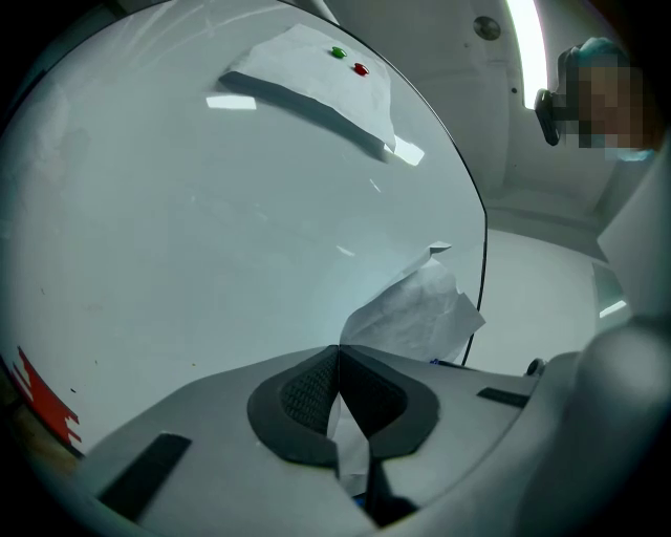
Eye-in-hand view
(1) What distance is pixel (463, 200) from the camera at?
1. 181.5 cm
2. 100.2 cm
3. 55.3 cm
4. 30.5 cm
Solution: 4.
(2) Which one's nearer, pixel (277, 129) or pixel (399, 175)?
1. pixel (277, 129)
2. pixel (399, 175)
Solution: 1.
(3) Is pixel (341, 156) nearer the camera than pixel (222, 208) is?
1. Yes
2. No
Solution: 2.
